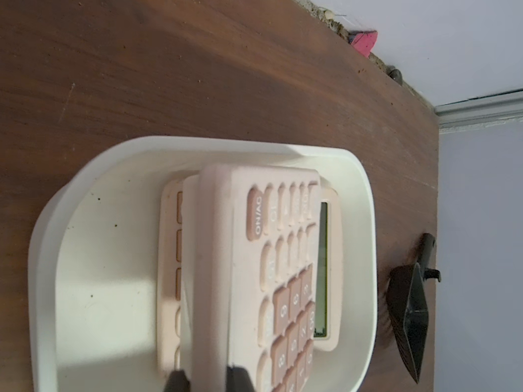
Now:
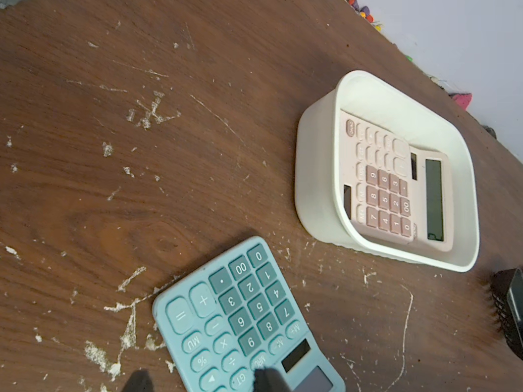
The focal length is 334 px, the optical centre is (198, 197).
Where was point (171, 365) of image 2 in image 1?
out of view
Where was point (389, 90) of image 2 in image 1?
[216, 148]
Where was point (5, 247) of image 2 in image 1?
out of view
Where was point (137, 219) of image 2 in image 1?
out of view
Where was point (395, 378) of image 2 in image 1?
out of view
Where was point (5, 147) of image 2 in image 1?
out of view
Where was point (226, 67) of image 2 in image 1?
out of view
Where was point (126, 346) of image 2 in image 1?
out of view
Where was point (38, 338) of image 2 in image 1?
out of view
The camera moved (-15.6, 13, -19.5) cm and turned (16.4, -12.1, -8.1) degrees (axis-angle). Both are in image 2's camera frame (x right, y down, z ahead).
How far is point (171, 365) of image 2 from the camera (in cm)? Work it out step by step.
In image 1: out of view, so can't triangulate
Estimated depth ~ 25.6 cm
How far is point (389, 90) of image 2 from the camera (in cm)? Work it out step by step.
In image 1: (216, 148)
Lens distortion: small, but non-square pixels can throw off triangulation
Estimated depth ~ 34.5 cm
